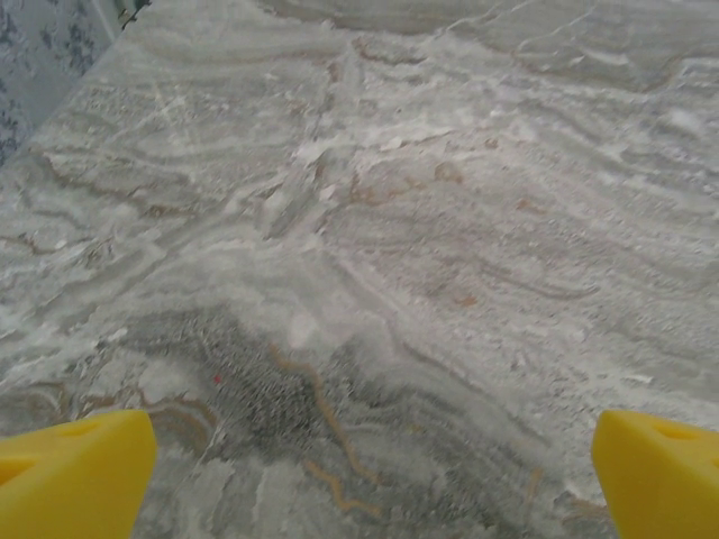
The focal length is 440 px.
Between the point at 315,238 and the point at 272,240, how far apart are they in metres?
0.019

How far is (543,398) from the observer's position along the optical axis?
15.4cm

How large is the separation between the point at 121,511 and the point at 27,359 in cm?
12.0

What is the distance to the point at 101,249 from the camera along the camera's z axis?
20.1 cm

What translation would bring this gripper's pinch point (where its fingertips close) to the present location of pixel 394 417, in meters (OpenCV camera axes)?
(0.009, 0.016, 0.059)

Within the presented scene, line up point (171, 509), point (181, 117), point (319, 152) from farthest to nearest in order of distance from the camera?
point (181, 117)
point (319, 152)
point (171, 509)

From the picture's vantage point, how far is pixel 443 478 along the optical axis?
0.140m

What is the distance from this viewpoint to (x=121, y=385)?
0.530 ft

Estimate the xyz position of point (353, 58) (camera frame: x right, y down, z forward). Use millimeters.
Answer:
(-8, -140, 290)

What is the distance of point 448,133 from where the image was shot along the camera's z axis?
0.241 m

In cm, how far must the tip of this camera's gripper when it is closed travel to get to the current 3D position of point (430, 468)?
6.0

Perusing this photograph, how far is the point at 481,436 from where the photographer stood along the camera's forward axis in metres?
0.147

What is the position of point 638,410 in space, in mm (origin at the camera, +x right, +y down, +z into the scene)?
(94, 48, 151)

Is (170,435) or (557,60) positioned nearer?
(170,435)

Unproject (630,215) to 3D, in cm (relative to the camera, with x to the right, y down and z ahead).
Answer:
(12.3, -2.6, 20.3)

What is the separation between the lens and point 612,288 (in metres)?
0.180

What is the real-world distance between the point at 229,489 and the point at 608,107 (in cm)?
26.9

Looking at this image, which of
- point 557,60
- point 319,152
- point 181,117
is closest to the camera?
point 319,152

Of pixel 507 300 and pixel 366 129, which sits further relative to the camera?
pixel 366 129

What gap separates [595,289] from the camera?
0.180 metres

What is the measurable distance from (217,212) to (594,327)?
0.567 feet

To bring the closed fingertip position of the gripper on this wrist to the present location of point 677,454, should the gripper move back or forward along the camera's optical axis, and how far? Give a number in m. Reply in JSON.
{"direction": "back", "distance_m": 0.024}

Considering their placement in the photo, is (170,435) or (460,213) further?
(460,213)

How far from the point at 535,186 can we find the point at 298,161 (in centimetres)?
12.1

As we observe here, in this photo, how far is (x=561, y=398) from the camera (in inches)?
6.06

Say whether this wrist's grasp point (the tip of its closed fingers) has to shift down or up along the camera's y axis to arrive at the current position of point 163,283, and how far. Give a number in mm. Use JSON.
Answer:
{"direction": "up", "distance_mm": 29}

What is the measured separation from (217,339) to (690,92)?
0.967 feet
